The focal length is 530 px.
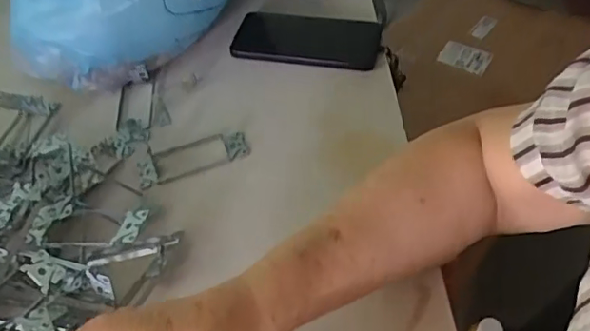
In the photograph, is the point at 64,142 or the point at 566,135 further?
the point at 64,142

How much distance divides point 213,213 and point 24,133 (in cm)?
22.2

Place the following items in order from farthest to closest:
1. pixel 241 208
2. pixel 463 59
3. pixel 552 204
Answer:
pixel 463 59 → pixel 241 208 → pixel 552 204

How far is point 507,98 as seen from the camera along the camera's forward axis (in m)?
1.091

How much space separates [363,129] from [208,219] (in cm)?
17.3

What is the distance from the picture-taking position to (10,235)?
0.479 m

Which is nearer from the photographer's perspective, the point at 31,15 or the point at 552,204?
the point at 552,204

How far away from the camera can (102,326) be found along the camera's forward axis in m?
0.293

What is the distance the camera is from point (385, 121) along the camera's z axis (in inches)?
20.73

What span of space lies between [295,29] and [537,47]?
60.8 centimetres

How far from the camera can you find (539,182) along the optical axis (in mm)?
353

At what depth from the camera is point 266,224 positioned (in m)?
0.488

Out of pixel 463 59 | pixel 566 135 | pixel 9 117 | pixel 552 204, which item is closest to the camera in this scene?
pixel 566 135

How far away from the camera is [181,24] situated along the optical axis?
57.2 centimetres

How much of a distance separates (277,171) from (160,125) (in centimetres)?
13.8

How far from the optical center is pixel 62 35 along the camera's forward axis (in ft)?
1.784

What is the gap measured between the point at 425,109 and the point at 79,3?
72.1 cm

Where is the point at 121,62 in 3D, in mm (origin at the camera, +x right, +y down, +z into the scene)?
(-183, -110, 575)

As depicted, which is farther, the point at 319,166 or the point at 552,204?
the point at 319,166

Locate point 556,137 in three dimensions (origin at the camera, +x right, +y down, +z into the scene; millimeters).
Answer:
(161, -17, 319)

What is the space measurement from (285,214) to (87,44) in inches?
10.40

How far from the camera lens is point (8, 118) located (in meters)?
0.548

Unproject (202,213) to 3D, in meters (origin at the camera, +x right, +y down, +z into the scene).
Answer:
(-0.083, 0.043, 0.487)
